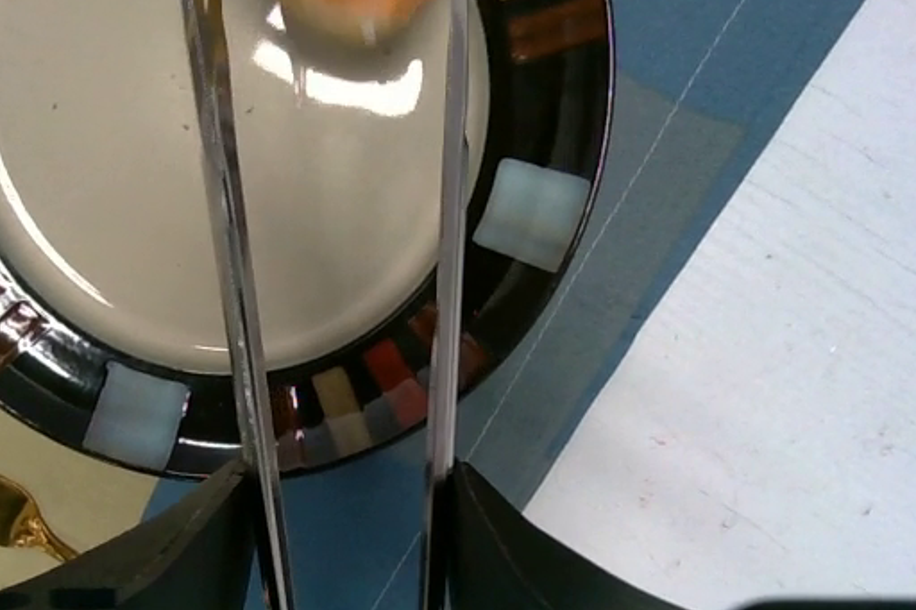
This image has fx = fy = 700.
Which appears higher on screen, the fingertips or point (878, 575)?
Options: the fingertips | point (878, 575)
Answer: the fingertips
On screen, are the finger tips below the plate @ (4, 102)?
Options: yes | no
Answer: yes
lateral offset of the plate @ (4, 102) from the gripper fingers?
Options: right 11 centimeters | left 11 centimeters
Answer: left 11 centimeters
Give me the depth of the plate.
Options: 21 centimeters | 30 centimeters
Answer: 21 centimeters
